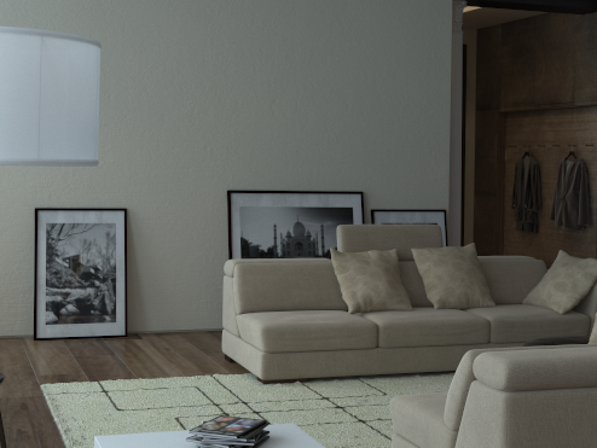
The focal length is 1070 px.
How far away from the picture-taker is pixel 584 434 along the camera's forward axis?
3.87 meters

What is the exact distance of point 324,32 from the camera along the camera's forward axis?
8.91 meters

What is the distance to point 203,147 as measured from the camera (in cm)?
865

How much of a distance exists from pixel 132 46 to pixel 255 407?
3563 mm

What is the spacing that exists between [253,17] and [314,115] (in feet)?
3.15

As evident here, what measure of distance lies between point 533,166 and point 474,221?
1419mm

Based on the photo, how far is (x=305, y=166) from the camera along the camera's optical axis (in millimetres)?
8925

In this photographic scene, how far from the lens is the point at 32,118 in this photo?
9.46 feet

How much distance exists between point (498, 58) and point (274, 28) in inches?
164

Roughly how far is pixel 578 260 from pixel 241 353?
8.18 ft

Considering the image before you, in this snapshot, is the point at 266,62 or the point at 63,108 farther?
the point at 266,62

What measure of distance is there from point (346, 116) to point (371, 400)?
337 cm

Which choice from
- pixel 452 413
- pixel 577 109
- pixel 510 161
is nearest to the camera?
pixel 452 413

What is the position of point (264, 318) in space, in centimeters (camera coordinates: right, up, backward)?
(-22, -59, -683)

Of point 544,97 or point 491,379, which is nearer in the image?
point 491,379

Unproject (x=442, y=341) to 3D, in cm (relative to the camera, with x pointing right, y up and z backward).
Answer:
(93, -75, -696)

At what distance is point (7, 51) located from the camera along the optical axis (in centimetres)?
284

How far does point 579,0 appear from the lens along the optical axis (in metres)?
9.99

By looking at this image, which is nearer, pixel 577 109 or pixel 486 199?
pixel 577 109

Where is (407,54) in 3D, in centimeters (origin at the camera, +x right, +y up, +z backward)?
(94, 146, -916)

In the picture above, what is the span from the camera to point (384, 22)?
29.8 ft

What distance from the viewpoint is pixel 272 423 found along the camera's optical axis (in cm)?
566

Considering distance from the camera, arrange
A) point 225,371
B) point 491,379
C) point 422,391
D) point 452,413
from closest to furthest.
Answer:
point 491,379, point 452,413, point 422,391, point 225,371
